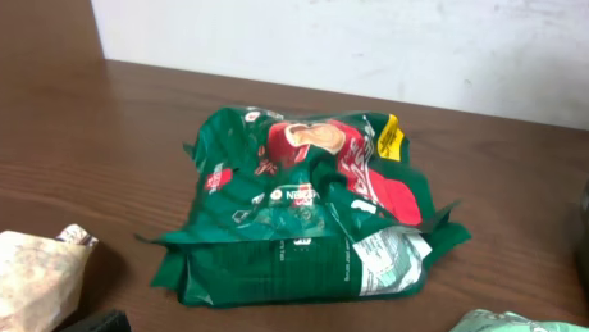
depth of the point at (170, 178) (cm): 44.6
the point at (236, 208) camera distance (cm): 29.6
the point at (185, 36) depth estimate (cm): 68.9
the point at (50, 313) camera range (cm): 24.8
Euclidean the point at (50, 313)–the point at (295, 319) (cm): 15.0
